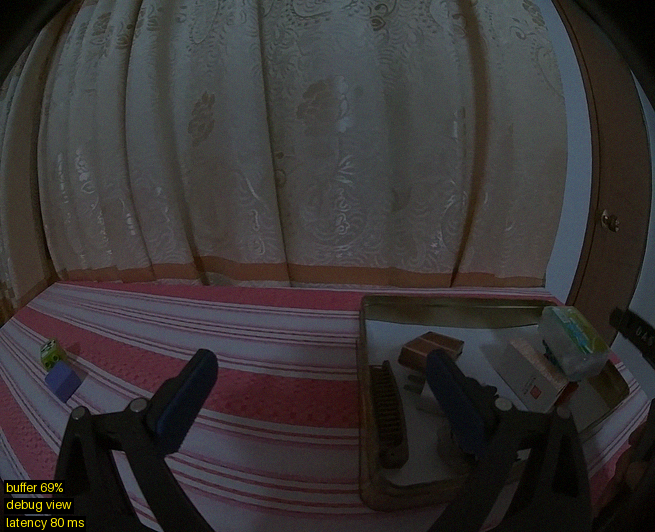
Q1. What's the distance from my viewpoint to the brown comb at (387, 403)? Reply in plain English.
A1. About 0.166 m from the camera.

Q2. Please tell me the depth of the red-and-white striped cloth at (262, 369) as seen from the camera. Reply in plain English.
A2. Looks like 0.229 m.

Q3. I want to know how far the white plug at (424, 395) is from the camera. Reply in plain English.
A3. That's 0.168 m.

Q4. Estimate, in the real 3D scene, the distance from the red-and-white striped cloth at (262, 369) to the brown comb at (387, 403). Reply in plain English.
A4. They're about 0.124 m apart.

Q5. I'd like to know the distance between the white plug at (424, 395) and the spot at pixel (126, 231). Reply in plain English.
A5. They're about 0.480 m apart.

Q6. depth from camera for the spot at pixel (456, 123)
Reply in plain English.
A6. The camera is 0.258 m from the spot at pixel (456, 123).

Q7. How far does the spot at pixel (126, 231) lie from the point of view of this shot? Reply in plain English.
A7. The spot at pixel (126, 231) sits about 0.331 m away.

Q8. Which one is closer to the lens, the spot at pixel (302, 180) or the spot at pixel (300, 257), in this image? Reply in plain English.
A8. Should be the spot at pixel (302, 180).

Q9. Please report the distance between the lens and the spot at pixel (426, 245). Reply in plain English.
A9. It's about 0.360 m away.

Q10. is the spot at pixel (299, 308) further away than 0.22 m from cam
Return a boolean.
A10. true

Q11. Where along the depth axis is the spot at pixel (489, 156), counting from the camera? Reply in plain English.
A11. 0.265 m.

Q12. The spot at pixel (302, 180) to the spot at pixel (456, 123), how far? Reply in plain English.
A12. Close to 0.236 m.

